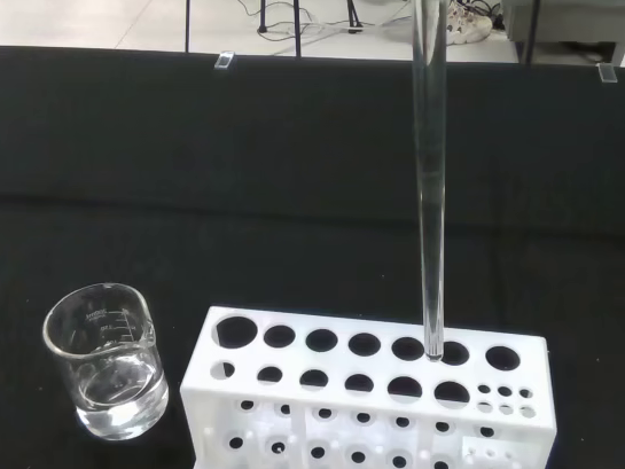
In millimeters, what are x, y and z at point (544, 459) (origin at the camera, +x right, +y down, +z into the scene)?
(136, 132, 413)

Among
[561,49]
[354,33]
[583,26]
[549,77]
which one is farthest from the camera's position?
[354,33]

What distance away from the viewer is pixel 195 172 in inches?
29.69

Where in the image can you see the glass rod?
(430, 179)

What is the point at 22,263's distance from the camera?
0.657 m

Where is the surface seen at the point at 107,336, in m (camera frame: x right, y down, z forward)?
(-0.152, 0.076, 0.524)

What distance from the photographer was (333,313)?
59.7cm

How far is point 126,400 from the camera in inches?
19.17

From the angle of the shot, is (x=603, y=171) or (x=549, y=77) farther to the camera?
(x=549, y=77)

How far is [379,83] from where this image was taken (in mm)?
888

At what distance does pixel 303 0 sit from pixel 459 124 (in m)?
2.311

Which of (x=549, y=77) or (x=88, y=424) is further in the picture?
(x=549, y=77)

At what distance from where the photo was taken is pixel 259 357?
455mm

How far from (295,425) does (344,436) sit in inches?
1.25

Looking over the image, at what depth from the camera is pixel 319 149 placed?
78.1cm

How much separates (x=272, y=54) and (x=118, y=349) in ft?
7.446

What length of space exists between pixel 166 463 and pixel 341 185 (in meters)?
0.343

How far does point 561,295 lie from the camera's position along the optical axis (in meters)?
0.604
